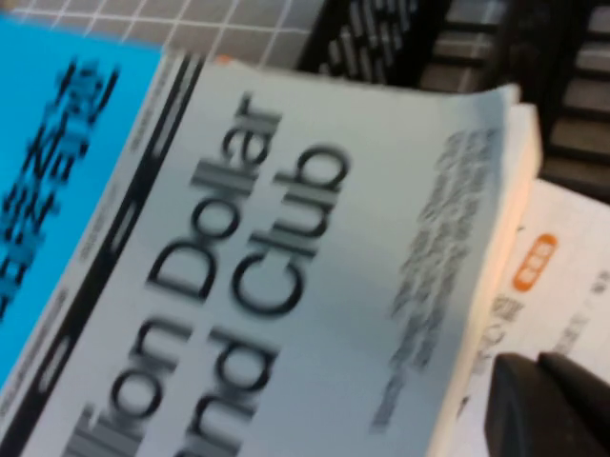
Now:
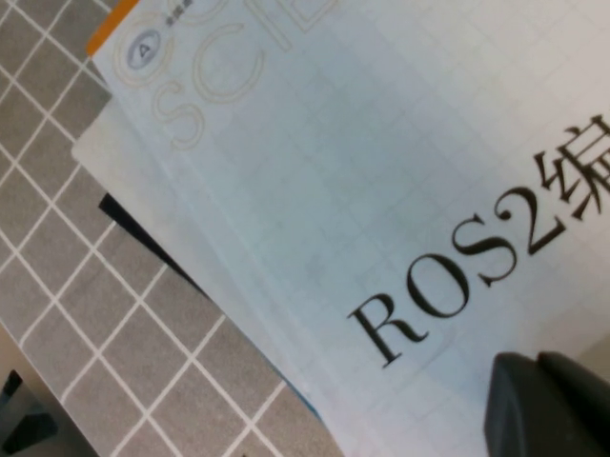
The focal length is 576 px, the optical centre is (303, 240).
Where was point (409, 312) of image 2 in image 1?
out of view
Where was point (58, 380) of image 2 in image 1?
out of view
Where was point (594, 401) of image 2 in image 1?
on the gripper
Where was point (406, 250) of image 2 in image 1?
out of view
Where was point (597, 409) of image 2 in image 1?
on the gripper
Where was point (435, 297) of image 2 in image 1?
out of view
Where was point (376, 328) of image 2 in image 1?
out of view
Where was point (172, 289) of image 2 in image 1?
out of view
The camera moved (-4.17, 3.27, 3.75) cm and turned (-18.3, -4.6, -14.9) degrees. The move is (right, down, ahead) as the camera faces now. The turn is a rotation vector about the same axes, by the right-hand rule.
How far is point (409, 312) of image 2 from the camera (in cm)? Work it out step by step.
In image 1: out of view, so can't triangulate
Depth ≈ 14.0 cm
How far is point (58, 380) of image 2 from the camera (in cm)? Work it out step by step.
In image 1: out of view, so can't triangulate
Depth ≈ 33.3 cm
